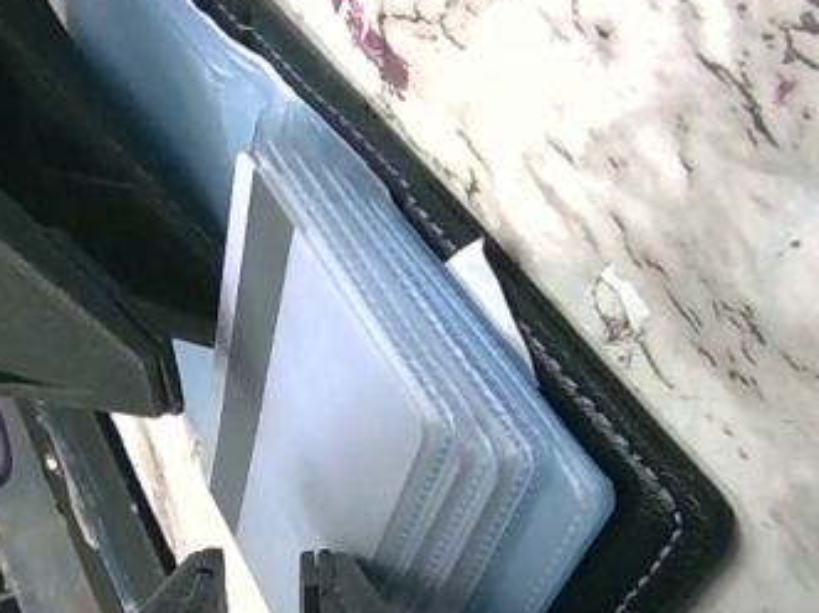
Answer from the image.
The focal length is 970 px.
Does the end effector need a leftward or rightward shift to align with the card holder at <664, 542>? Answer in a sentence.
In the photo, the card holder at <664, 542> is found to the right of the gripper.
